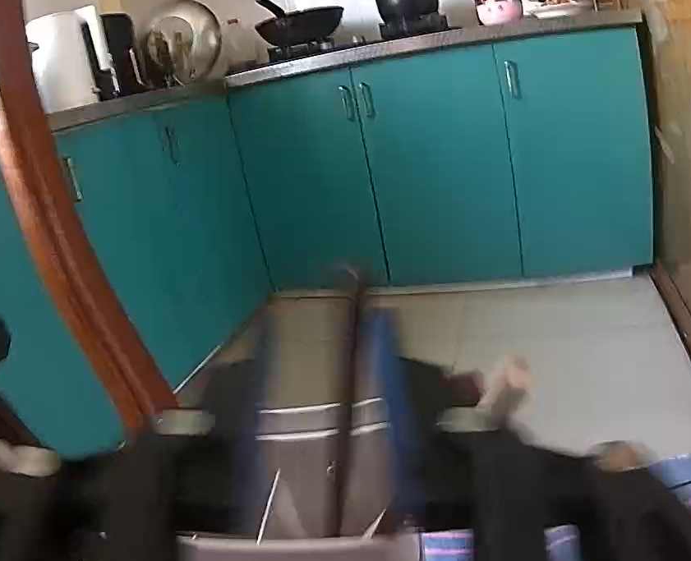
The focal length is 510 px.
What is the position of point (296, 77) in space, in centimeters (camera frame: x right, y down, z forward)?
(-14.5, -59.8, 140.8)

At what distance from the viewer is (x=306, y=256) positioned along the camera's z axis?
1.675m

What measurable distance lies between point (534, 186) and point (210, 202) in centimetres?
93.2

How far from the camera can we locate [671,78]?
3.157ft

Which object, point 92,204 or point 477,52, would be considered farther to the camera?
point 477,52

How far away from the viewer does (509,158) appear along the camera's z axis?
1328 millimetres

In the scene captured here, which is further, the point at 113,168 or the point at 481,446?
the point at 113,168

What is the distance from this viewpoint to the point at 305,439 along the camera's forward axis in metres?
0.246

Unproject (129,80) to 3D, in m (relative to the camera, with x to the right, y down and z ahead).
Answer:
(-0.604, -0.539, 1.234)

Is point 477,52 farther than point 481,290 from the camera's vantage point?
No

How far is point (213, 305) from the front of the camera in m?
1.438

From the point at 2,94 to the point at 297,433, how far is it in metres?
0.277

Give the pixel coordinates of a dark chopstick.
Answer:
[348,388]

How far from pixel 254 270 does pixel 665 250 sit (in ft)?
4.192

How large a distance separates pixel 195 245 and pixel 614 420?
44.73 inches

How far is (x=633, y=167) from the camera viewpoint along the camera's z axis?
1.223m

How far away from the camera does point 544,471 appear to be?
0.251 ft

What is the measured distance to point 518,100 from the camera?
1247 mm
